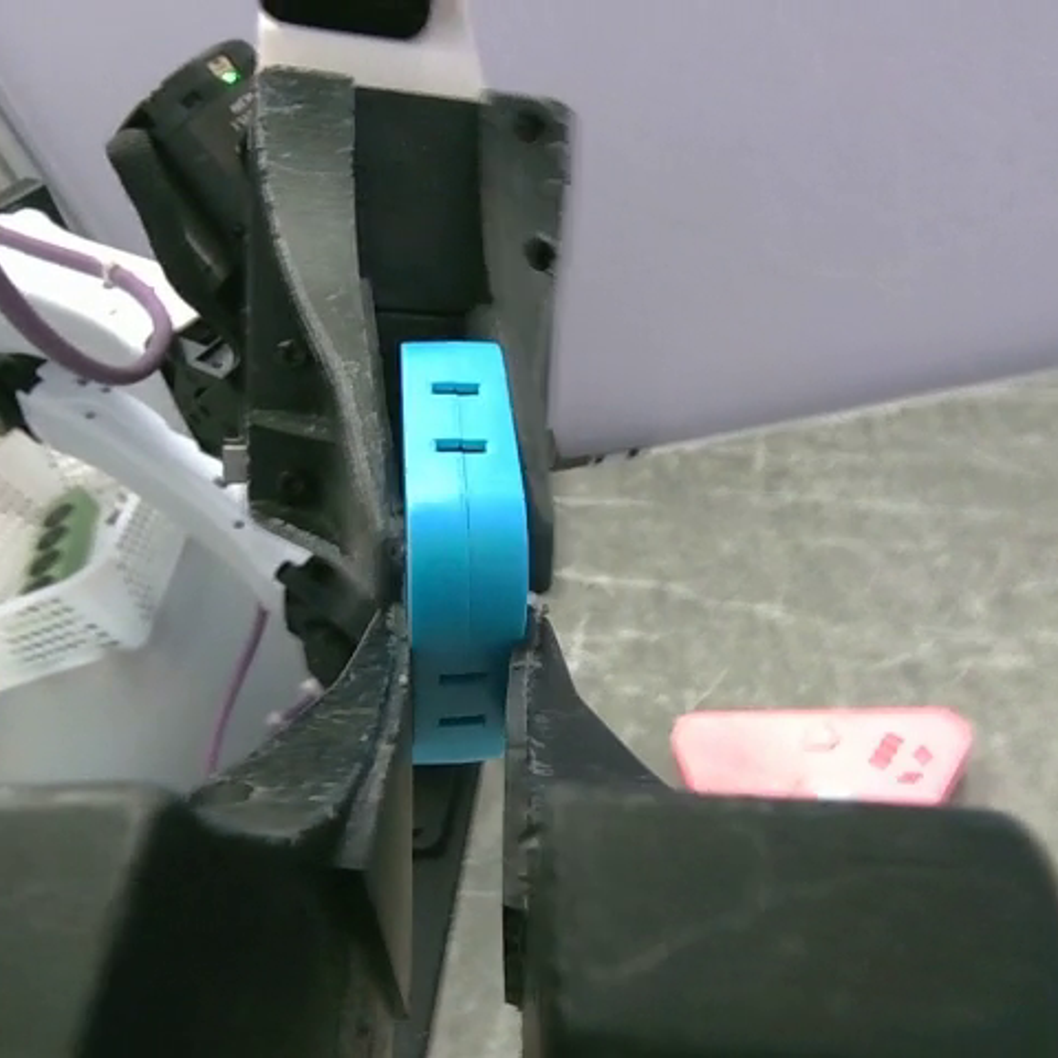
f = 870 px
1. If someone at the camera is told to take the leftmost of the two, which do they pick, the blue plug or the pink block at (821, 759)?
The blue plug.
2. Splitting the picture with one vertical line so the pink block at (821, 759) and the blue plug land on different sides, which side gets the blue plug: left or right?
Left.
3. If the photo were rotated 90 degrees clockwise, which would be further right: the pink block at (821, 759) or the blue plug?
The blue plug.
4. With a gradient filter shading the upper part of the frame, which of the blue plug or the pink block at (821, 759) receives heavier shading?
The blue plug.
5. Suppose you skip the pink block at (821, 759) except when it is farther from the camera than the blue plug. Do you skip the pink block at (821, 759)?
No.
